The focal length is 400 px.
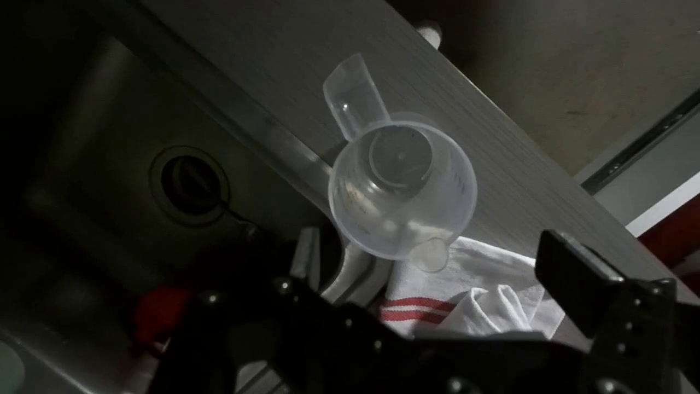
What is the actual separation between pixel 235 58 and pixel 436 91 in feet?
0.492

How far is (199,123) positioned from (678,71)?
1225 millimetres

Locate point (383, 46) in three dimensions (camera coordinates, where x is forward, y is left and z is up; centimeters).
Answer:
(28.0, -2.3, 10.6)

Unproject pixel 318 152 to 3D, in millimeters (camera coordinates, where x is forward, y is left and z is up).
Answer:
(313, 25, 35)

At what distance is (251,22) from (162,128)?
0.987 ft

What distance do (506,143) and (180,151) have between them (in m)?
0.419

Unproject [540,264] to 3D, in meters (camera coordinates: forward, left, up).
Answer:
(0.160, -0.076, -0.027)

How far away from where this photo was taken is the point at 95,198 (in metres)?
0.576

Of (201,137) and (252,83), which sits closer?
(252,83)

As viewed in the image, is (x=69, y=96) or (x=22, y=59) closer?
(x=22, y=59)

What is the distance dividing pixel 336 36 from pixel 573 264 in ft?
0.712

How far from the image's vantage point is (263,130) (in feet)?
1.030

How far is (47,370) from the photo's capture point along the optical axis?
0.455m

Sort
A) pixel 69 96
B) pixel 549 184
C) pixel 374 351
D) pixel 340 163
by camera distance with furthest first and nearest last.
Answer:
1. pixel 69 96
2. pixel 549 184
3. pixel 340 163
4. pixel 374 351

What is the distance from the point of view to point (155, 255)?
595 mm

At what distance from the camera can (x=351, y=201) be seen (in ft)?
0.899

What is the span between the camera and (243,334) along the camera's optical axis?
0.359ft

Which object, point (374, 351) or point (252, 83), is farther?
point (252, 83)

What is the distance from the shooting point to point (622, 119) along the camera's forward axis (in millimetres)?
1130

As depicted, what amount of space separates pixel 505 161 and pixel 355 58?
0.431 ft

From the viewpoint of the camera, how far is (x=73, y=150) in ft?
1.810

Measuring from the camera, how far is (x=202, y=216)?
0.562 meters

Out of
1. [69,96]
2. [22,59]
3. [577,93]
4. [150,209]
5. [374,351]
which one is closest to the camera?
[374,351]
